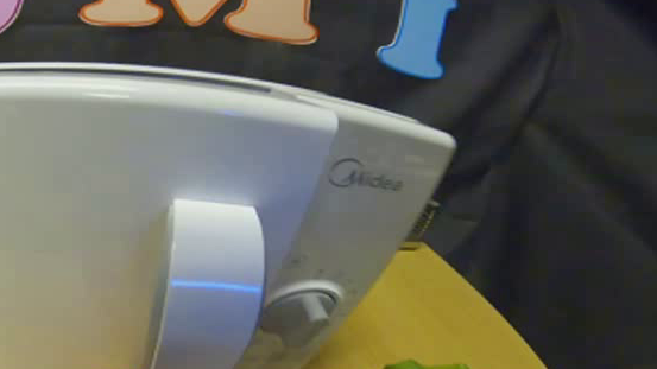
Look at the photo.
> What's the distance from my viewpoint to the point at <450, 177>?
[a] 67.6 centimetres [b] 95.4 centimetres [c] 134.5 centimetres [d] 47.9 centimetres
[a]
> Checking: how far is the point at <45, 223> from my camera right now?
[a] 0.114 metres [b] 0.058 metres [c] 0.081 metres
[c]
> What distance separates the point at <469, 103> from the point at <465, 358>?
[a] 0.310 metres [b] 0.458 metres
[b]
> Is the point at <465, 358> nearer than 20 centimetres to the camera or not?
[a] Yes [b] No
[b]
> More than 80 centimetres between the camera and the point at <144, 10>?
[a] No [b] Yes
[a]
